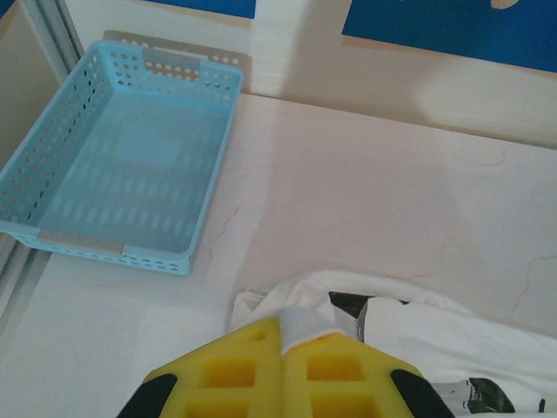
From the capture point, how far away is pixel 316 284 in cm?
41.9

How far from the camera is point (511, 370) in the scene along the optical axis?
38.3cm

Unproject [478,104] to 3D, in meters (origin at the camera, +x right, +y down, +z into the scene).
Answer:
(0.334, -0.175, 0.569)

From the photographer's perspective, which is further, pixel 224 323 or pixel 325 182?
pixel 325 182

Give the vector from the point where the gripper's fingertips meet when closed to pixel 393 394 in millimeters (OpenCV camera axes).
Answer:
(18, -4, -37)

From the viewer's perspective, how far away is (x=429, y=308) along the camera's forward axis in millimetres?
413

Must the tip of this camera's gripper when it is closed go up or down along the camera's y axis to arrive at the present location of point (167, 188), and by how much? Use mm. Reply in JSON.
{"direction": "up", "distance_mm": 61}

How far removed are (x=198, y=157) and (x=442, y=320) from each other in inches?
14.87

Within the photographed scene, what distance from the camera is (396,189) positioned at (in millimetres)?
515

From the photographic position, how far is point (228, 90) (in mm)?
491

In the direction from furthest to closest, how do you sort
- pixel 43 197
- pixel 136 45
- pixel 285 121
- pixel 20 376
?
pixel 285 121 > pixel 136 45 > pixel 43 197 > pixel 20 376

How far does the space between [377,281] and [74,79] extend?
0.456 m

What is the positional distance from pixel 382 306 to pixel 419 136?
1.027 feet

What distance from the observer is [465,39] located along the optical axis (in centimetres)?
47.5

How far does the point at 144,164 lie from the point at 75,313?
20.4 centimetres

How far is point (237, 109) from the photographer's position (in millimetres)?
547

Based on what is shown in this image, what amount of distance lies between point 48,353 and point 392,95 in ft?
1.906

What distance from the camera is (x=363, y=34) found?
0.475 m

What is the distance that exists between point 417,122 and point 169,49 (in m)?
0.431

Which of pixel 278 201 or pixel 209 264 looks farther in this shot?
pixel 278 201

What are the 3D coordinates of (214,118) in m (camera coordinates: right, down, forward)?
(-0.098, -0.136, 0.521)

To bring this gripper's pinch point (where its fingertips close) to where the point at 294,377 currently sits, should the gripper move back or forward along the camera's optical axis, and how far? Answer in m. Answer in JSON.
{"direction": "back", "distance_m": 0.031}

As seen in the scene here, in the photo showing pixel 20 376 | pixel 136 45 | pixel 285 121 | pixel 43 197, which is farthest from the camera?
pixel 285 121

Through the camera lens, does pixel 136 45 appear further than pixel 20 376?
Yes

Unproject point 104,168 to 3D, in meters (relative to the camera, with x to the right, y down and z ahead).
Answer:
(-0.232, -0.053, 0.451)

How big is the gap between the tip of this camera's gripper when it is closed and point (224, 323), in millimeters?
310

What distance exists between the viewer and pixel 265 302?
0.396 metres
